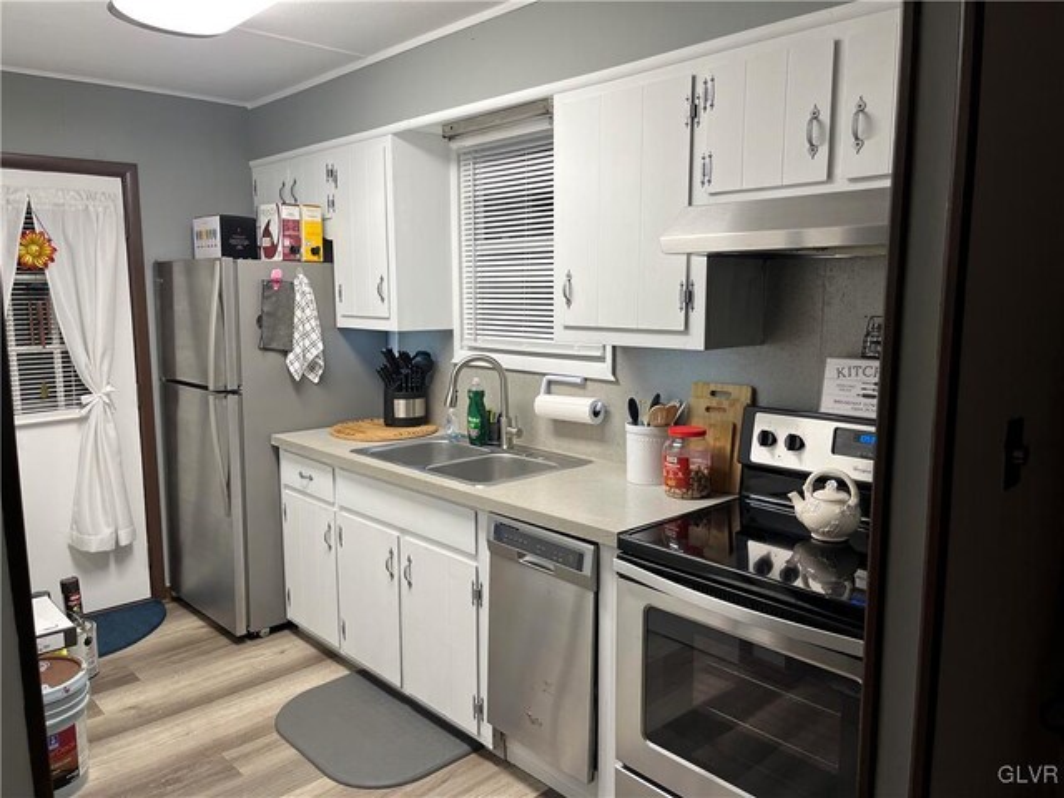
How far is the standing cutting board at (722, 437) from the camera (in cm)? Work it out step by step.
Endpoints: (728, 382), (715, 494)
True span ≈ 34.2 cm
Apparent span = √((728 - 715)² + (494 - 382)²) = 113 px
Focal length ≈ 790 px
Depth = focal length · true span / apparent span = 790 · 34.2 / 113 = 239.1 cm
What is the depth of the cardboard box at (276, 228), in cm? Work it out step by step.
Endpoints: (279, 203), (279, 261)
True span ≈ 25.0 cm
Apparent span = 261 - 203 = 58 px
Depth = focal length · true span / apparent span = 790 · 25.0 / 58 = 340.5 cm
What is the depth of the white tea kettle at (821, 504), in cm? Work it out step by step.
Endpoints: (827, 468), (827, 542)
True span ≈ 17.7 cm
Apparent span = 542 - 468 = 74 px
Depth = focal length · true span / apparent span = 790 · 17.7 / 74 = 189.0 cm
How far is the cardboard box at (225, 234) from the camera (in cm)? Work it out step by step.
Endpoints: (192, 236), (257, 236)
True span ≈ 29.7 cm
Apparent span = 257 - 192 = 65 px
Depth = focal length · true span / apparent span = 790 · 29.7 / 65 = 361.0 cm
